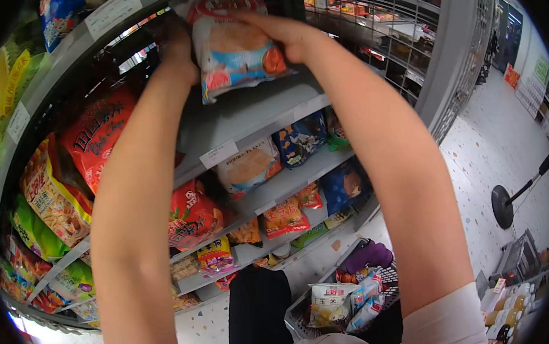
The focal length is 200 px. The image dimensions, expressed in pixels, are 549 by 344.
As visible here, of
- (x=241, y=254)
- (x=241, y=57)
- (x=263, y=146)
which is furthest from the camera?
(x=241, y=254)

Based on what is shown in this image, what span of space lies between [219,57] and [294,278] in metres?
0.920

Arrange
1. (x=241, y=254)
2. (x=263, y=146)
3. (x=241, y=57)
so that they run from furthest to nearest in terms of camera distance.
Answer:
(x=241, y=254) > (x=263, y=146) > (x=241, y=57)

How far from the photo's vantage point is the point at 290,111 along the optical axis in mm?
282

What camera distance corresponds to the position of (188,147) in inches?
11.14

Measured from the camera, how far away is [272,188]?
46.2 cm

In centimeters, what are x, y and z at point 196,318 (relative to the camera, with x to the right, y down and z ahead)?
(-41.1, 77.4, 75.8)

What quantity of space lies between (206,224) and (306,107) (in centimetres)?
26.0

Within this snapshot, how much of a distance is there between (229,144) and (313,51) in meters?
0.165

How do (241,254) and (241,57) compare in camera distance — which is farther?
(241,254)

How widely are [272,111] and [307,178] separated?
8.87 inches

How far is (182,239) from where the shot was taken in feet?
0.996

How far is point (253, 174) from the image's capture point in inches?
16.59

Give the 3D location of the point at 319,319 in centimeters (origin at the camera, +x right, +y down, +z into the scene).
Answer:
(16.4, 52.8, 54.3)

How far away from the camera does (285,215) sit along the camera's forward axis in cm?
59.4

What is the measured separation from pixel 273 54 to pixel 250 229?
508 mm

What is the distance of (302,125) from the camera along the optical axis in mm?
420

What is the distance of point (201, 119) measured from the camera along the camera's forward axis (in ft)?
1.020

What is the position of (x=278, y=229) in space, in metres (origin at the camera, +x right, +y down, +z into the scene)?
(0.013, 0.187, 0.621)

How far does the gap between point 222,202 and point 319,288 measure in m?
0.449

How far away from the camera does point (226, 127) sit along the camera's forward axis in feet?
0.953
